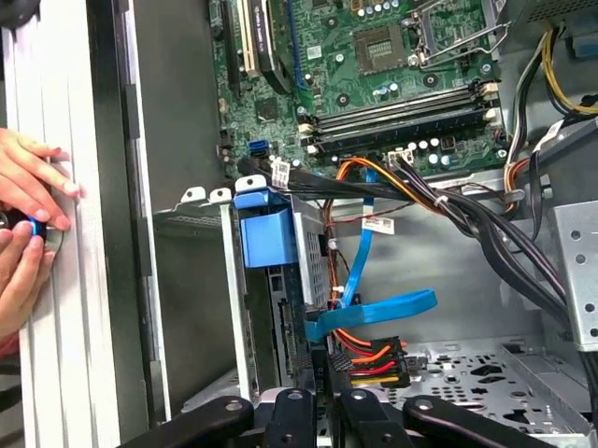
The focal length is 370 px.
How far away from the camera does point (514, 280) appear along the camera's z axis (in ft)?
0.638

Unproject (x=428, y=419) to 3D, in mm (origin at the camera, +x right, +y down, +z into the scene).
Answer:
(34, 50, 96)

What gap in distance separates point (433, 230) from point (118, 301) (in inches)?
9.97

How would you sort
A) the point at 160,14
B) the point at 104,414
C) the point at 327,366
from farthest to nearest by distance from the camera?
the point at 104,414 → the point at 160,14 → the point at 327,366

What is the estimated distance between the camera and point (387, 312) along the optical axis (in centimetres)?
15.2

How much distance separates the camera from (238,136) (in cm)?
35.7

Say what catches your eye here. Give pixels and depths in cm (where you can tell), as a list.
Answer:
- flat blue data cable [374, 308]
- green motherboard [392, 75]: 32.3 cm

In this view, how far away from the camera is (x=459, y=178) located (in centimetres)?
31.1

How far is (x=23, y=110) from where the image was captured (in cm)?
45.5

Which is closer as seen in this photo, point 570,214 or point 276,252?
point 570,214

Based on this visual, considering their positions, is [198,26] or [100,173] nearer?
[100,173]

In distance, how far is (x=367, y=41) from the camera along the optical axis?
329 millimetres

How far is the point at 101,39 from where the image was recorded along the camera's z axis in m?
0.208

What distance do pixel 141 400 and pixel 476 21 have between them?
36.8 centimetres

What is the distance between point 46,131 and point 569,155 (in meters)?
0.522

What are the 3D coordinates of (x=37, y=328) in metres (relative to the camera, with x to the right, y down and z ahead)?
(-0.305, 0.116, 0.430)

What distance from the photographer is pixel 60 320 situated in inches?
16.60

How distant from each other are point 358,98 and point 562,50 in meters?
0.167
